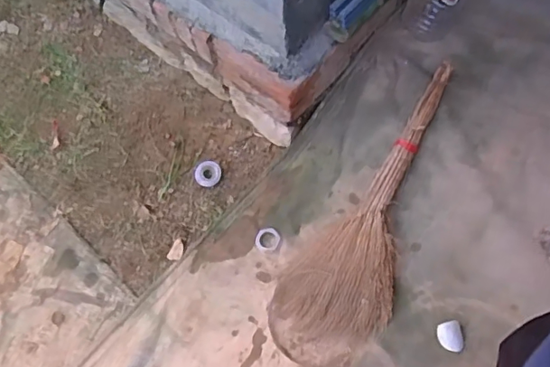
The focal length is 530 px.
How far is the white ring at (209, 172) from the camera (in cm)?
137.8
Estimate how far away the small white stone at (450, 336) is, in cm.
119.6
